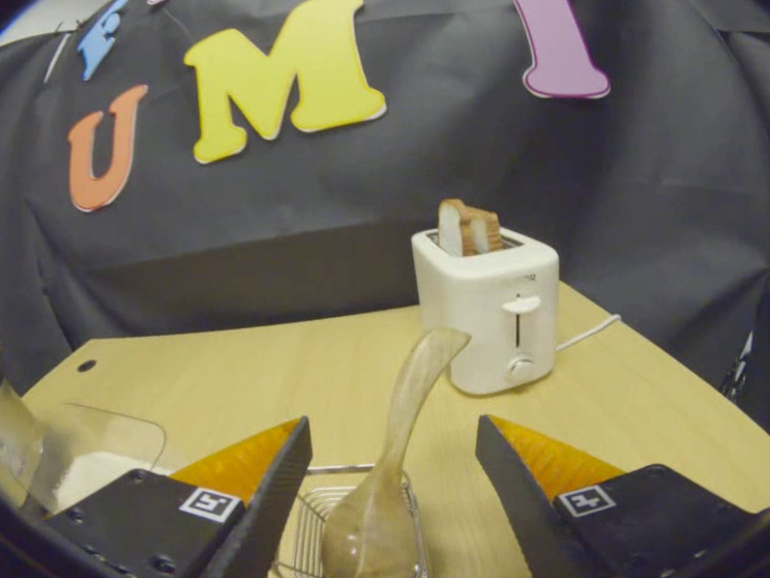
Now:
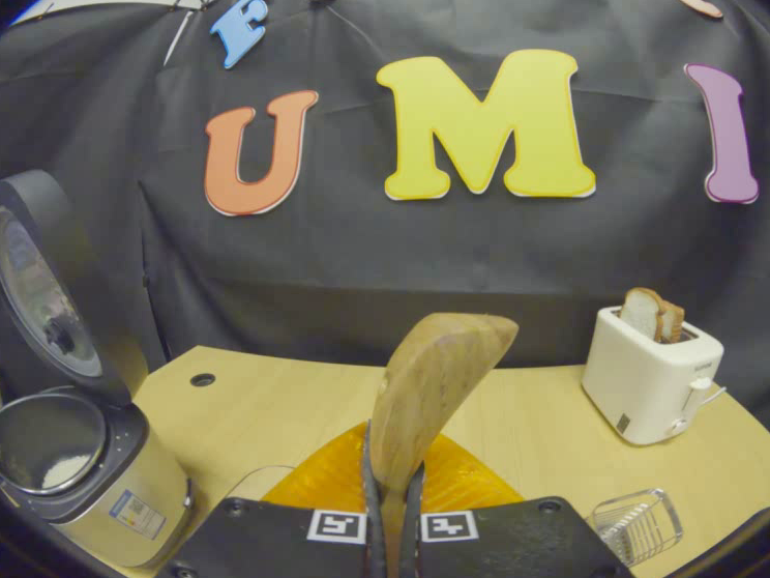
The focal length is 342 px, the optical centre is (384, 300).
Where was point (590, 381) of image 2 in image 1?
[424, 319]
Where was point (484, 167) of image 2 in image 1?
[273, 113]
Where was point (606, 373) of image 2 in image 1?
[429, 306]
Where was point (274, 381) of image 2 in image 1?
[137, 356]
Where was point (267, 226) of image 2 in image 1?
[116, 213]
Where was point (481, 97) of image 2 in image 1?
[267, 51]
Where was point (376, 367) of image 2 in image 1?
[226, 330]
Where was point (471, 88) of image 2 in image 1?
[259, 46]
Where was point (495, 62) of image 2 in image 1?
[282, 17]
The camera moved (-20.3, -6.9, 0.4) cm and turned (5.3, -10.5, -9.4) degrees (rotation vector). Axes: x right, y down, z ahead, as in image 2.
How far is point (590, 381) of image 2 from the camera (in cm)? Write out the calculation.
In image 1: (424, 319)
Lens distortion: too large to triangulate
Depth ~ 48.1 cm
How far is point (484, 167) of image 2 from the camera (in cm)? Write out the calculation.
In image 1: (273, 113)
Lens distortion: too large to triangulate
Depth ~ 50.9 cm
